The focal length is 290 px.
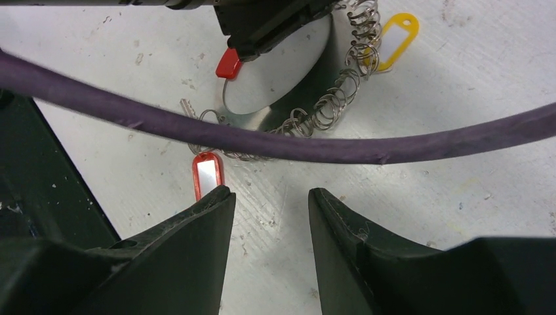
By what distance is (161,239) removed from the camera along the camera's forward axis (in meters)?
0.076

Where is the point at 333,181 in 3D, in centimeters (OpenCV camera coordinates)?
(4.0, 1.7, 19.9)

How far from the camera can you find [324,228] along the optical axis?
0.345 ft

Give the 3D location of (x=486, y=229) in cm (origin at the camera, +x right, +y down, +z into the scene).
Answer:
(13.0, 4.4, 17.3)

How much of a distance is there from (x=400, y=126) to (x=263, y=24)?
117 mm

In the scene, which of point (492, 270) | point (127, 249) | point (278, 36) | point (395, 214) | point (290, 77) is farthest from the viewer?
point (290, 77)

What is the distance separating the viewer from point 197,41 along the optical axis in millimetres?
244

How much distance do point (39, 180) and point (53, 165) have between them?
0.066ft

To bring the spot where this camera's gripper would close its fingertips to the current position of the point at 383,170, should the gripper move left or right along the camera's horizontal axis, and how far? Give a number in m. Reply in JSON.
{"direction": "right", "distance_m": 0.076}

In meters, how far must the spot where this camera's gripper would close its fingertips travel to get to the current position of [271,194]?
0.060

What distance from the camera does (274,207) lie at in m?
0.206

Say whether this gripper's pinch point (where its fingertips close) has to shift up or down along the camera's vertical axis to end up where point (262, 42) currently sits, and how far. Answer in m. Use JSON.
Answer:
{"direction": "up", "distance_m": 0.080}

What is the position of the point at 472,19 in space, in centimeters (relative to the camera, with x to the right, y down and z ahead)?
(13.6, -9.5, 19.4)

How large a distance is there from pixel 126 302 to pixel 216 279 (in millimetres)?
65

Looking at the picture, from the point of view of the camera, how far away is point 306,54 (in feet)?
0.717

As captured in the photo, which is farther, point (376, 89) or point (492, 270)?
point (376, 89)

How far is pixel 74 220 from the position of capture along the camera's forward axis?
0.246 metres

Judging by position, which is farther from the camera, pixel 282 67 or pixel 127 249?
pixel 282 67

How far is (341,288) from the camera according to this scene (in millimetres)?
82

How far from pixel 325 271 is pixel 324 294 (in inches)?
0.43

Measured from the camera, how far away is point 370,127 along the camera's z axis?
19.9 centimetres

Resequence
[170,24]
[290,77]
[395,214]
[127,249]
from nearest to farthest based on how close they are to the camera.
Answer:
[127,249], [395,214], [290,77], [170,24]

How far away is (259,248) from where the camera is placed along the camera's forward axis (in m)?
0.204

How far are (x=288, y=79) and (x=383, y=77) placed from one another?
0.228 feet

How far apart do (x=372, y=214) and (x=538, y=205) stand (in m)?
0.096

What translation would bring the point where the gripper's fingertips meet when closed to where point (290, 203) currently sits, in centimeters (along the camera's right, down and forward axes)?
(1.4, 1.5, 5.5)

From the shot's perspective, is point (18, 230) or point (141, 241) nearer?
point (141, 241)
